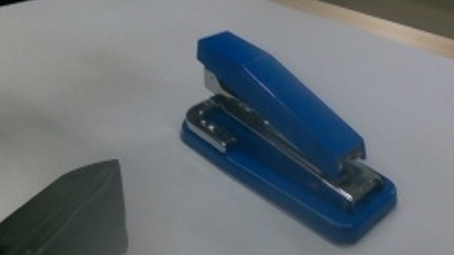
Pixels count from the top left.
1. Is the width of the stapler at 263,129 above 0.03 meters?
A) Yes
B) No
A)
